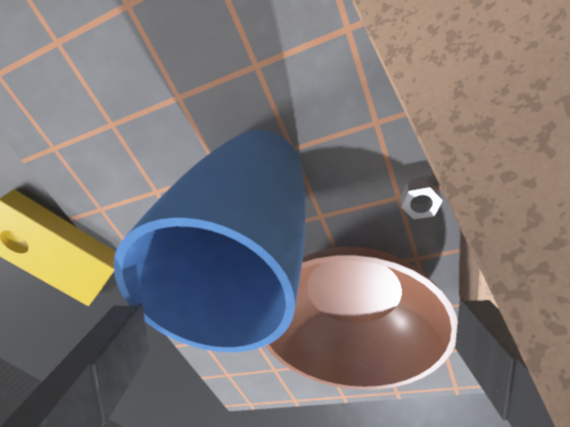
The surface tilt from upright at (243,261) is 6°.
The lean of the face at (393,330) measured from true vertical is 46°.
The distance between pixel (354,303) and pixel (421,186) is 8.8 cm.
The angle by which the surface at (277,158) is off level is 82°.
